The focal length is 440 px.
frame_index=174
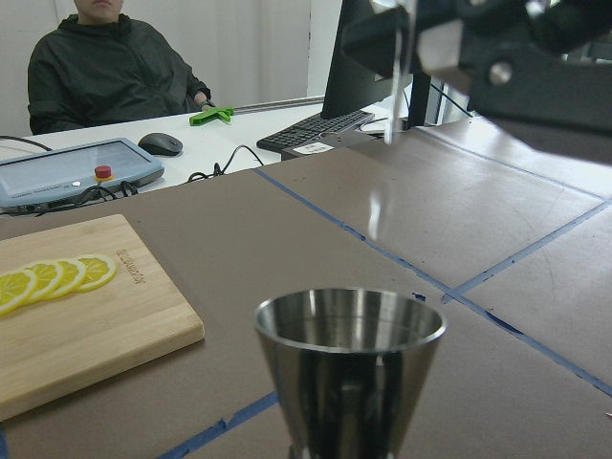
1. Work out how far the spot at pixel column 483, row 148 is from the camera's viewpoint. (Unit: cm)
around 88 cm
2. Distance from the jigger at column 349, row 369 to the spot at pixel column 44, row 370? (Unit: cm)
around 31 cm
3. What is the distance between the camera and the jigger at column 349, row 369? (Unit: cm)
around 10 cm
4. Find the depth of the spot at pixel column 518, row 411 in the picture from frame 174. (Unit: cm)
around 34 cm
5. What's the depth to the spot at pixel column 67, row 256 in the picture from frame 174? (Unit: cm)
around 46 cm
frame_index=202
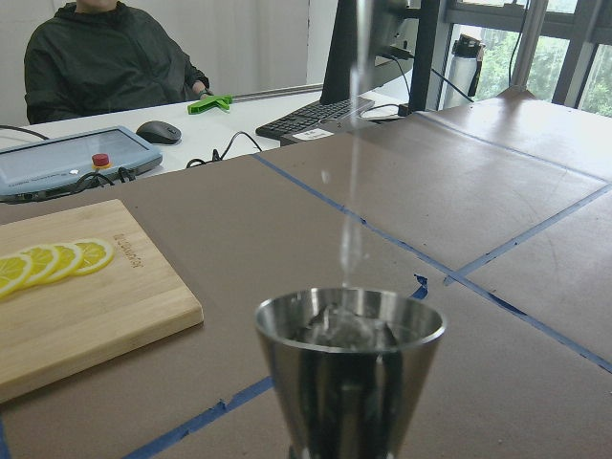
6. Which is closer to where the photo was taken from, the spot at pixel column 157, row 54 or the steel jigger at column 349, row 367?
the steel jigger at column 349, row 367
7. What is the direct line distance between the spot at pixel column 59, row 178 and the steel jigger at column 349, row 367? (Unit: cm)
around 81 cm
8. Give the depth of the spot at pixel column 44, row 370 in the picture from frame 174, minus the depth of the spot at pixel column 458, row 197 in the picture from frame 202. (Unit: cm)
-29 cm
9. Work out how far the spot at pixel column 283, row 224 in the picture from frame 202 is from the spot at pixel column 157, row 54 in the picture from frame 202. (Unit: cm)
around 122 cm
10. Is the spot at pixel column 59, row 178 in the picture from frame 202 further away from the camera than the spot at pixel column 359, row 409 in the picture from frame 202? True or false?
true
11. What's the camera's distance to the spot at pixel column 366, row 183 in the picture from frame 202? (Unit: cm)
around 64 cm
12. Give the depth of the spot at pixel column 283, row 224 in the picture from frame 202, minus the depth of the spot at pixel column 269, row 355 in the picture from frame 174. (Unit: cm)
42 cm
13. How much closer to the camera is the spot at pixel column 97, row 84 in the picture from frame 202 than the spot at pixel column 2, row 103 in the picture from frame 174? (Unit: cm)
72 cm
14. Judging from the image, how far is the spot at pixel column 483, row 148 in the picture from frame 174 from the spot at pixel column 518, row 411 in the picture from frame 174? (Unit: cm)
around 65 cm
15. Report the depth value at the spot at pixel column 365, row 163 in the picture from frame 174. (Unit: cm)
around 78 cm
